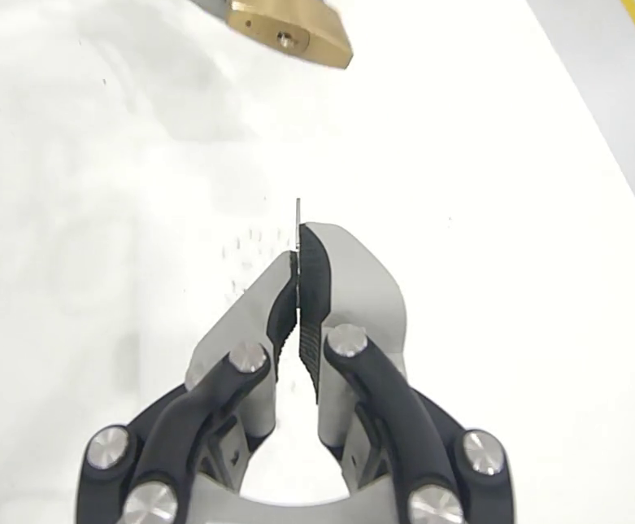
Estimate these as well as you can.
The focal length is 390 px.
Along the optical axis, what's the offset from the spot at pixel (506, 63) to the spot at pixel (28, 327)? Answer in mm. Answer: -122
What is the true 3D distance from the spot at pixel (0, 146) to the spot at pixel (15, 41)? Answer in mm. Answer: 86
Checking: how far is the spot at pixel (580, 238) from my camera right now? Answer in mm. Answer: 362
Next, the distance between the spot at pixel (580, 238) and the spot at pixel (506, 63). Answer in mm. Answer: 176
